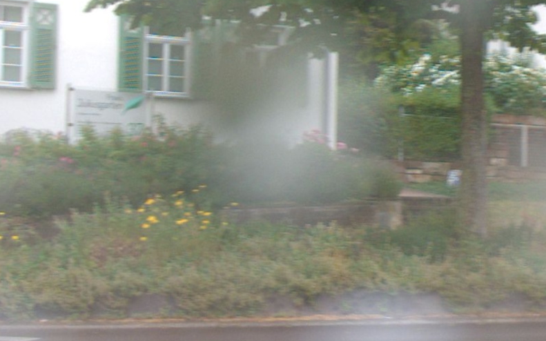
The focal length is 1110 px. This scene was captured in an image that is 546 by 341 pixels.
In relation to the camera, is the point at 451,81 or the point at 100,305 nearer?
the point at 100,305

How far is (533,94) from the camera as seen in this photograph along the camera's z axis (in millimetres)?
25657

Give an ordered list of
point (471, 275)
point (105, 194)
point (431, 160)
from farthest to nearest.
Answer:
point (431, 160)
point (105, 194)
point (471, 275)

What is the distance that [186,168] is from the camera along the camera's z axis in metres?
15.7

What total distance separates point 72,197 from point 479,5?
5938 millimetres

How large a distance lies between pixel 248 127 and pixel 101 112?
10.2 ft

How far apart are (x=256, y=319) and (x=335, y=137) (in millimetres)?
9233

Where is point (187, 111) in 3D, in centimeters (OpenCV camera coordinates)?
(-142, -94, 1882)

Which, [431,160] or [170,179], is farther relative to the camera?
[431,160]

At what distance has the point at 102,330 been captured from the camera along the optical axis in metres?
10.8

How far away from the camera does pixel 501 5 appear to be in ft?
41.4

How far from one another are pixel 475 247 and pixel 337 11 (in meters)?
3.30

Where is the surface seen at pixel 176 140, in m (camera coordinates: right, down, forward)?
(-1.40, -0.42, 16.42)

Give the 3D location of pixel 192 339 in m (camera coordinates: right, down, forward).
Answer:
(-0.71, 1.44, 10.17)

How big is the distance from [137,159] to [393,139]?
8118mm

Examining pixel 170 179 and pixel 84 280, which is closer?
pixel 84 280

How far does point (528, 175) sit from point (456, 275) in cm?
1286

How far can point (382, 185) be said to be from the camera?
57.5 feet

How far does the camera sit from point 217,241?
40.1 feet

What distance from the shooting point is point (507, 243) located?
12.2 m

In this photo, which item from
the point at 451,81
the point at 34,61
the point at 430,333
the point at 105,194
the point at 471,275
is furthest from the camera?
the point at 451,81

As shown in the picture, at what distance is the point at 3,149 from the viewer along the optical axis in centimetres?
1620

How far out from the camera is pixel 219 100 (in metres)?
19.1
